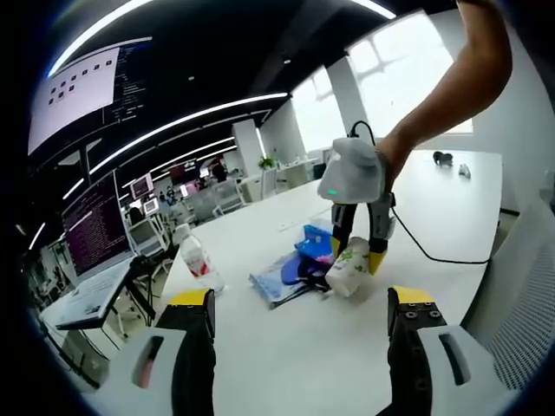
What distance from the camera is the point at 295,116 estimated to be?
450.9cm

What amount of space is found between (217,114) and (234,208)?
10.508ft

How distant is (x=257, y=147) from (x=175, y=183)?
3396 mm

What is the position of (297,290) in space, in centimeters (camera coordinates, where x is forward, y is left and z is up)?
(32.4, -0.2, -14.4)

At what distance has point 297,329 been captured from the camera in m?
0.244

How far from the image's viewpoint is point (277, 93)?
402.7 centimetres

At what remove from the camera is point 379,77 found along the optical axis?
2045 mm

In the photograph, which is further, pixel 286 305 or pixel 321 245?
pixel 321 245

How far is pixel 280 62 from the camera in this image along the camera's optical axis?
264.1 centimetres

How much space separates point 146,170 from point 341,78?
6.231 meters

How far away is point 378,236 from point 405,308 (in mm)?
174

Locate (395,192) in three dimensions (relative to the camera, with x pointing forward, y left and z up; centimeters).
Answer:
(66.3, -40.0, 8.6)

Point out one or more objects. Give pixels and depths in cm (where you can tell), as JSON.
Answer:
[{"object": "cup", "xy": [349, 269], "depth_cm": 26.0}, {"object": "plastic bottle", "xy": [197, 261], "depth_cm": 33.6}, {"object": "black cable", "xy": [448, 261]}]

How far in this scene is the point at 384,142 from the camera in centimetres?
22.2

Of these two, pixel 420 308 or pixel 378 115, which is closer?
pixel 420 308

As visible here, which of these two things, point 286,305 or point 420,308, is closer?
point 420,308

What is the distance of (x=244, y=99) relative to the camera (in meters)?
3.694

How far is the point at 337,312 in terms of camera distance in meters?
0.256
